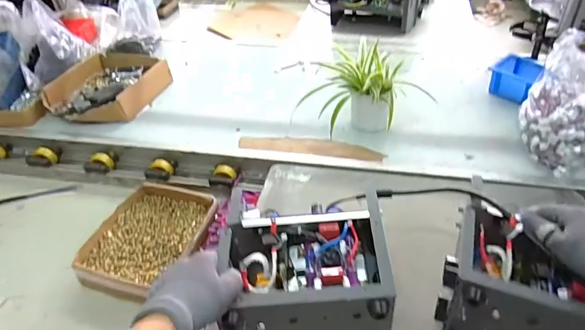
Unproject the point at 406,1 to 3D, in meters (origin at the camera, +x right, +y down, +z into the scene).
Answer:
(0.353, -0.506, 1.166)

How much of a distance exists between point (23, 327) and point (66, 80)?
65.8 centimetres

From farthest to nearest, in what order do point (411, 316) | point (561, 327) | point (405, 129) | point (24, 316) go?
point (405, 129) > point (24, 316) > point (411, 316) > point (561, 327)

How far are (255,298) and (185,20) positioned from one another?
144.4 cm

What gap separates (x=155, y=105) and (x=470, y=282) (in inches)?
33.68

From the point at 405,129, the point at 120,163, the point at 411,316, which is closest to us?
the point at 411,316

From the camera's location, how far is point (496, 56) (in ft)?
3.648

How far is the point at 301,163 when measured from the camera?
83.8 cm

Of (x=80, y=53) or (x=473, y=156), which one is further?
(x=80, y=53)

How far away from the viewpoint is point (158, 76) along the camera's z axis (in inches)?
42.38

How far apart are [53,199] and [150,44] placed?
560 mm

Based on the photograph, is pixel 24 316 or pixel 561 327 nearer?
pixel 561 327

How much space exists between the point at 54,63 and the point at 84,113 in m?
0.179

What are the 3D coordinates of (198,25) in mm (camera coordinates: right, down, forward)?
(-376, -568, 1601)

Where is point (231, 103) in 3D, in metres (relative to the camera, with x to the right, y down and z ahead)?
(-0.158, -0.167, 1.063)

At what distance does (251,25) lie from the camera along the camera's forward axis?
1.557 metres

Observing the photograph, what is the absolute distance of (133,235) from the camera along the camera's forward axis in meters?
0.803

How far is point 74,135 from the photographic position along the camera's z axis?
3.227 feet

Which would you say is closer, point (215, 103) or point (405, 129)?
point (405, 129)

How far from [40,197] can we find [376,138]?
754 millimetres

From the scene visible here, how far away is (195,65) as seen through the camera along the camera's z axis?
3.879ft

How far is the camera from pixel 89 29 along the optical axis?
1240 mm

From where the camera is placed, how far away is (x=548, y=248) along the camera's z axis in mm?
453
